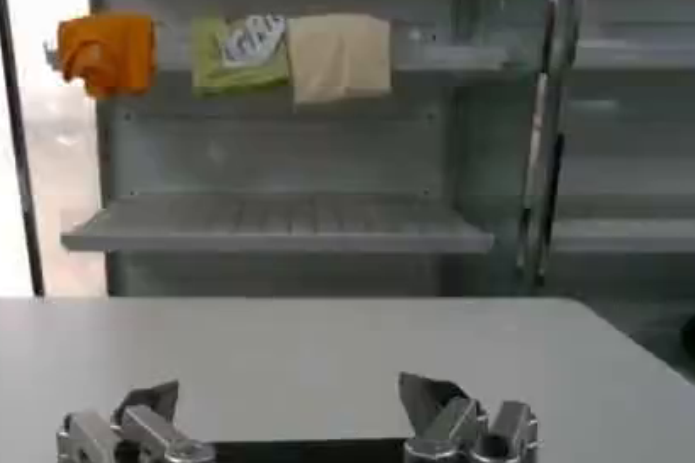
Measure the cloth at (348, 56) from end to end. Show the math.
Physical size ≈ 19.0 cm
Edges: (289, 61), (389, 53)
Size in the image = sqrt((389 - 289)^2 + (61 - 53)^2) = 100 px
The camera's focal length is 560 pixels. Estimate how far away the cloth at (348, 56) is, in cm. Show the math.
Distance = focal length * physical size / size in the image = 560 * 19.0 / 100 = 106.4 cm
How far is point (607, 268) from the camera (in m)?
1.515
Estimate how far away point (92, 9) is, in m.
1.433
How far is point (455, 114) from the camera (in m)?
1.425
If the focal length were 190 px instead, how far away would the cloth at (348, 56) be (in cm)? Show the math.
Distance = focal length * physical size / size in the image = 190 * 19.0 / 100 = 36.1 cm
